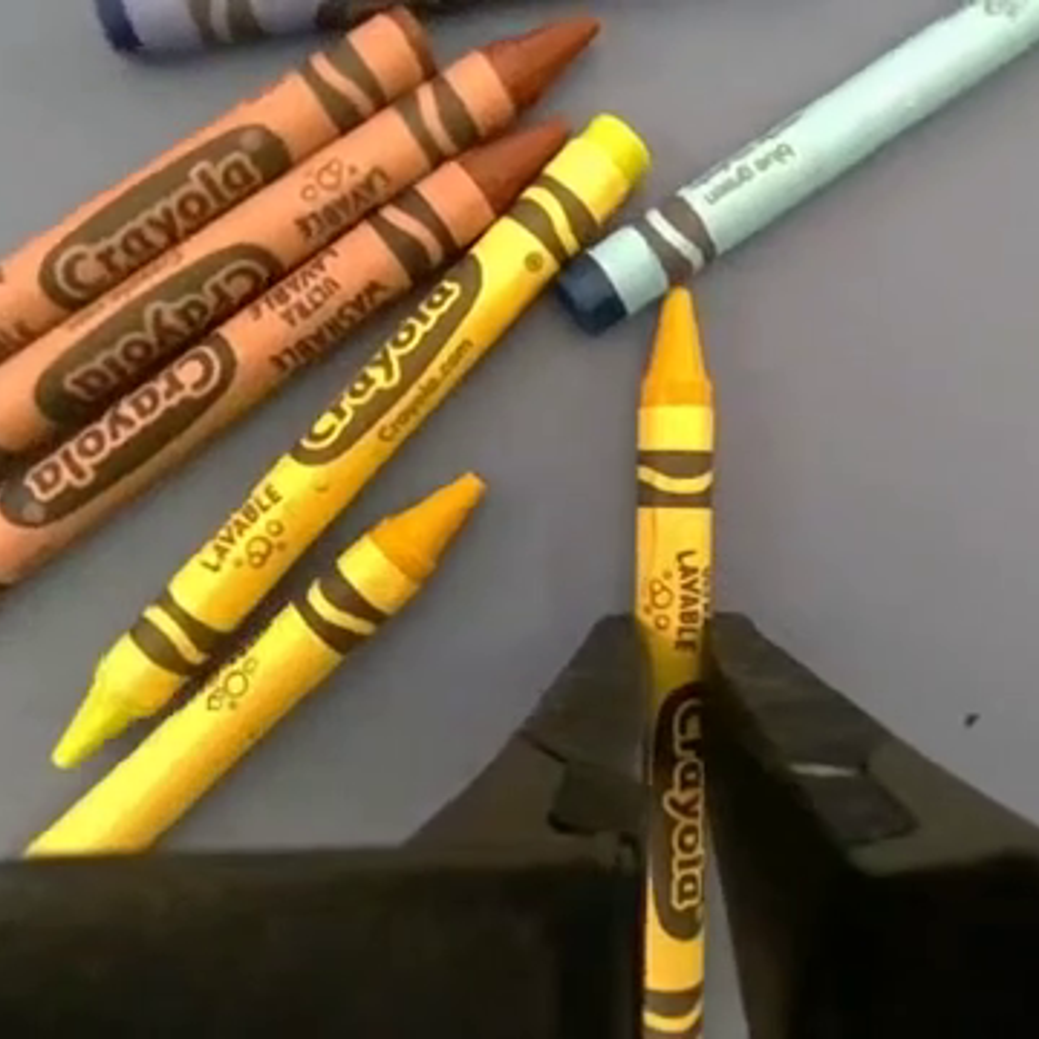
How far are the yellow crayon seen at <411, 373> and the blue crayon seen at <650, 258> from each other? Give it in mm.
approx. 29 mm

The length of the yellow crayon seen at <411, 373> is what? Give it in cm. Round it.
approx. 9 cm

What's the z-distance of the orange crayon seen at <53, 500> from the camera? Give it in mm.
approx. 98 mm

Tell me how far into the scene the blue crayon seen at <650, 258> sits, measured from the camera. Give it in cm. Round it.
approx. 10 cm

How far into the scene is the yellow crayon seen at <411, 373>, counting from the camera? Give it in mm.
approx. 101 mm

